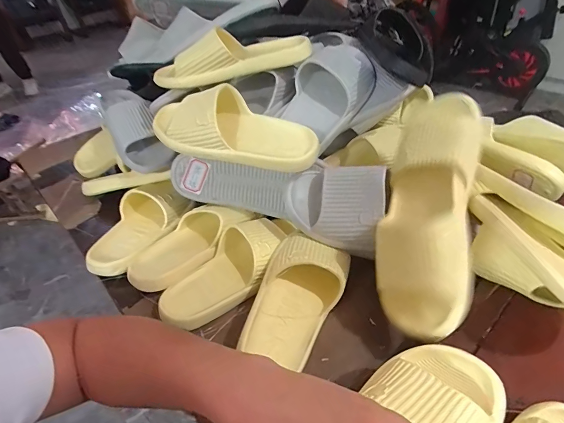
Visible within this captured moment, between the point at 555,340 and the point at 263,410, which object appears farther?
the point at 555,340

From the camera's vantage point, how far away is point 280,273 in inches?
17.95

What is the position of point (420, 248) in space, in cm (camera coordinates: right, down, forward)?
(14.9, 4.0, 37.3)

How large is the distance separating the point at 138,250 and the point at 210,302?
6.49 inches

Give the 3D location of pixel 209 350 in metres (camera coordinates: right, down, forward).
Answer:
(-0.061, 0.116, 0.289)

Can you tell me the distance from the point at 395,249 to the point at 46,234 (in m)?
1.881

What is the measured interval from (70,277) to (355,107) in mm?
1560

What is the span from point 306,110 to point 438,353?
0.422 metres

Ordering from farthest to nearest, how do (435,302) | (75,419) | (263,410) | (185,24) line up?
(75,419) → (185,24) → (435,302) → (263,410)

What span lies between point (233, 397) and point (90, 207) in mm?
574

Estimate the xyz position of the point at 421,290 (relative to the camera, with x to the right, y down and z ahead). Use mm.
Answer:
(153, 86, 379)

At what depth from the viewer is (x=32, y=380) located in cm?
28.5

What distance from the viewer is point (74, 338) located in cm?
31.6

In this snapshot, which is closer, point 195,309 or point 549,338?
point 549,338

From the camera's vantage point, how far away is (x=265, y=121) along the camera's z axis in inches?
19.49

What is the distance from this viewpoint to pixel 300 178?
1.707 feet

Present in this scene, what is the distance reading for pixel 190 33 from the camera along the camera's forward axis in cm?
64.7

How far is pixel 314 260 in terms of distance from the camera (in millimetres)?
442

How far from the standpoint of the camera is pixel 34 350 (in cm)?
29.7

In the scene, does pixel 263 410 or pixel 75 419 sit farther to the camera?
pixel 75 419

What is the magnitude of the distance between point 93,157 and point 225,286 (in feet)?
1.450

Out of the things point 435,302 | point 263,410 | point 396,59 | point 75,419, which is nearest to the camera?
point 263,410

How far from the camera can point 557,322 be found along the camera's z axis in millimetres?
380
